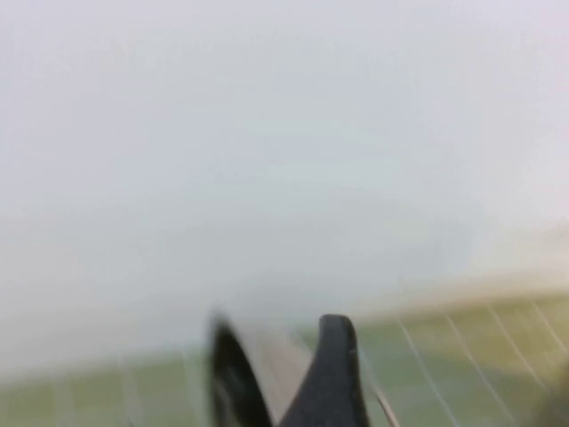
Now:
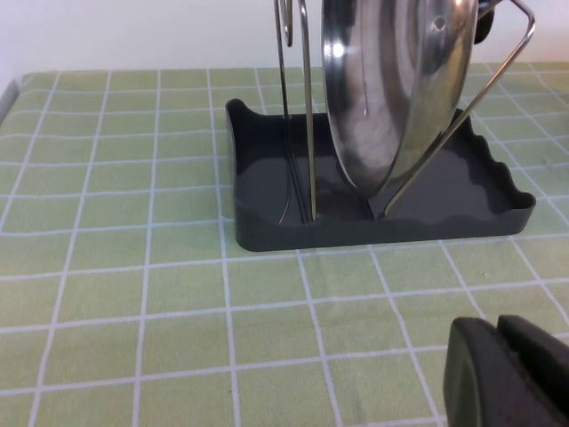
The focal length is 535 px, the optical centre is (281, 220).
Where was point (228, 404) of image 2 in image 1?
out of view
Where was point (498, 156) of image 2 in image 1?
out of view
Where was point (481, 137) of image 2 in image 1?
out of view
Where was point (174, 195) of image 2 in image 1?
out of view
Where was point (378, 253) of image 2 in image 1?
out of view
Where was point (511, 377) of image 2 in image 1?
on the gripper
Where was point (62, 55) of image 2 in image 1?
out of view
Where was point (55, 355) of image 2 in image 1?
out of view
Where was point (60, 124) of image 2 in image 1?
out of view
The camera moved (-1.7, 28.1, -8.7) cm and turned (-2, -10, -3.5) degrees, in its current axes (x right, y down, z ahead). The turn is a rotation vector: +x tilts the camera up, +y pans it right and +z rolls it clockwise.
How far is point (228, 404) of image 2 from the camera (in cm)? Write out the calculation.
In image 1: out of view, so can't triangulate
Depth by eye ≈ 27.8 cm
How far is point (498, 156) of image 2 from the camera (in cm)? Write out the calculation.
In image 1: out of view, so can't triangulate
Depth by eye ≈ 46.9 cm
